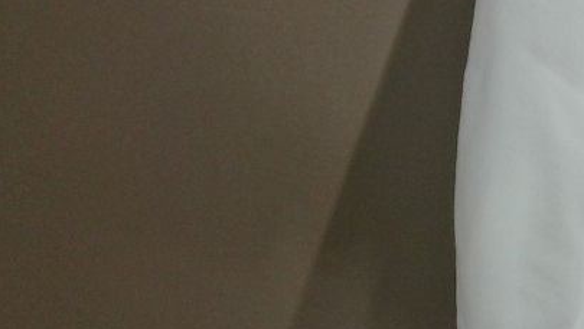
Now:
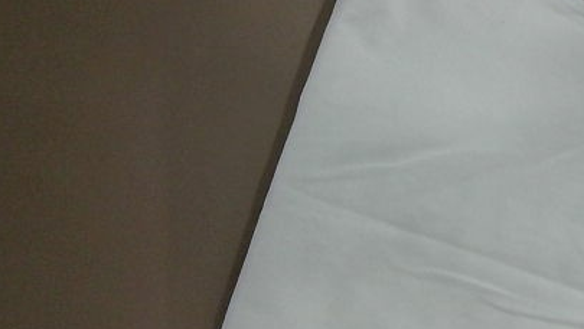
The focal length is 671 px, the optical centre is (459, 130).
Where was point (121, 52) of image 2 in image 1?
out of view
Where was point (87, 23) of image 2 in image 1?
out of view
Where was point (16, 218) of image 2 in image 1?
out of view
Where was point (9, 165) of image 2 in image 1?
out of view
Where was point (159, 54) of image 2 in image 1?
out of view
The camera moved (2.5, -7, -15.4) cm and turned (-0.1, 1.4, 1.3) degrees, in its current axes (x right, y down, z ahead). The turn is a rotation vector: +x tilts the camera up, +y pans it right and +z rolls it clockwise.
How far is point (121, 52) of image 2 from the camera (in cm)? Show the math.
Same point in image 1: out of view, so can't triangulate
Depth ≈ 31.5 cm
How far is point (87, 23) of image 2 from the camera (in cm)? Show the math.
Same point in image 1: out of view, so can't triangulate
Depth ≈ 31.1 cm
